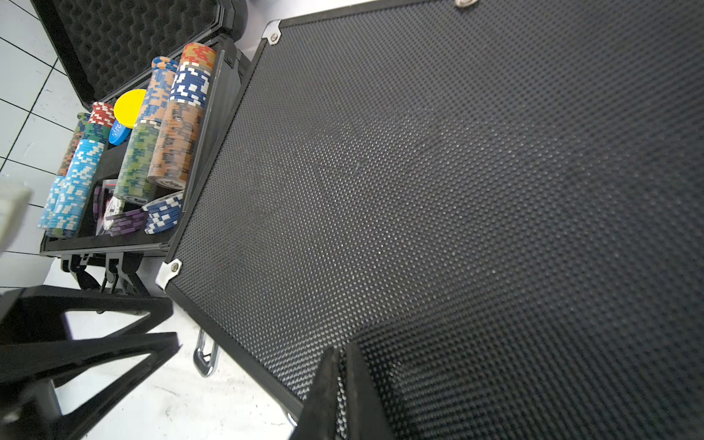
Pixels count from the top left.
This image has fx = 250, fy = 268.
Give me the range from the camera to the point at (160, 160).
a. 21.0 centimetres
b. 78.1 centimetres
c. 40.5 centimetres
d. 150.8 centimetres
a
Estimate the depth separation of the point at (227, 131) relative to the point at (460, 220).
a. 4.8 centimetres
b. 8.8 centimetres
b
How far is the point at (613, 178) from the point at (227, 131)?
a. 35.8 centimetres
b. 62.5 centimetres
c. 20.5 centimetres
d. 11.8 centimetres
c
